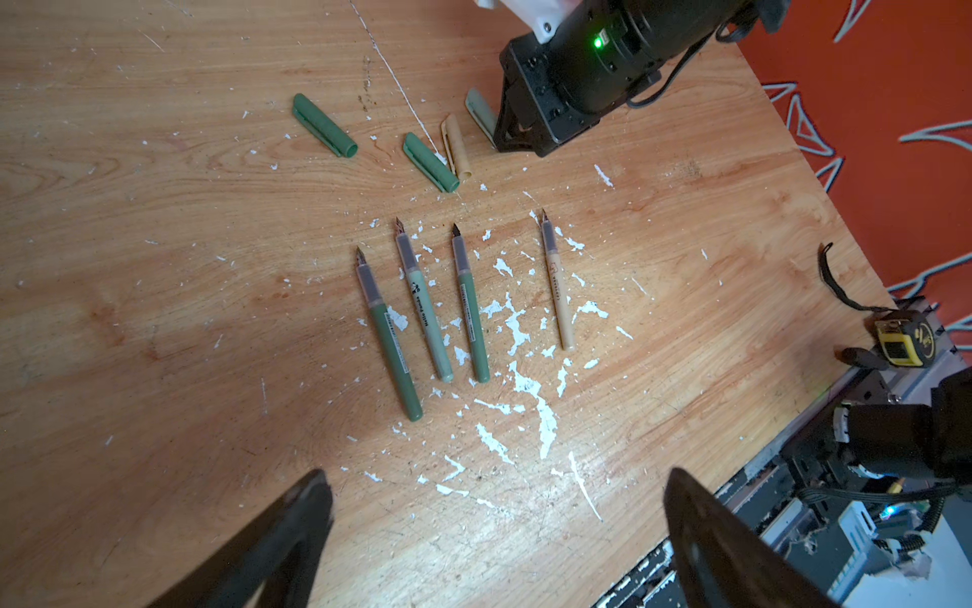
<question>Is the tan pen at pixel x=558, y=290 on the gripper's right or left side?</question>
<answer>Right</answer>
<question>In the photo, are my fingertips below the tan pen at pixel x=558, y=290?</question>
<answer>Yes</answer>
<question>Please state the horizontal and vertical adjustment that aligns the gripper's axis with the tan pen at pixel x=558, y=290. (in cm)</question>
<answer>Right by 5.7 centimeters; down by 4.2 centimeters</answer>
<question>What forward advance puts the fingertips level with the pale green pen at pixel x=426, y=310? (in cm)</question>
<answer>16.0 centimeters</answer>
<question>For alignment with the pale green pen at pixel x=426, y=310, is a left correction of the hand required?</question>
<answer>Yes</answer>
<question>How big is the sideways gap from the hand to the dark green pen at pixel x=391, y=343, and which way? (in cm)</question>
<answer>Left by 7.1 centimeters</answer>
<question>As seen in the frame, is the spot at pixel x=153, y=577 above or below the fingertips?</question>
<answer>Below</answer>
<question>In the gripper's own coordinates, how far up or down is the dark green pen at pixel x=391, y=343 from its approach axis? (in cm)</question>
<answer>Down by 4.9 centimeters</answer>
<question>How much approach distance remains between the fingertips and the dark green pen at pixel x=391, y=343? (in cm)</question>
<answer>13.7 centimeters</answer>
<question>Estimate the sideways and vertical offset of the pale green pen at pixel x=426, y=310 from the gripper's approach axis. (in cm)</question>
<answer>Left by 4.8 centimeters; down by 3.7 centimeters</answer>
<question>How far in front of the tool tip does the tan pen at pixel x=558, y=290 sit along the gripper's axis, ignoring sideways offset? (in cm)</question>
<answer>20.2 centimeters</answer>
